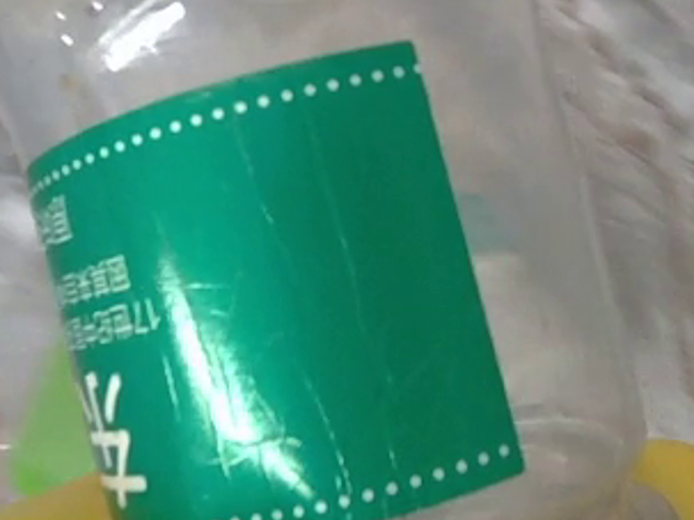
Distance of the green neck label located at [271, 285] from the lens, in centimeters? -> 6 centimeters.
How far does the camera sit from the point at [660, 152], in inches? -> 9 inches or so.
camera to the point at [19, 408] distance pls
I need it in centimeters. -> It's about 31 centimeters away.
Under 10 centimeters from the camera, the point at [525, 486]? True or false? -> true
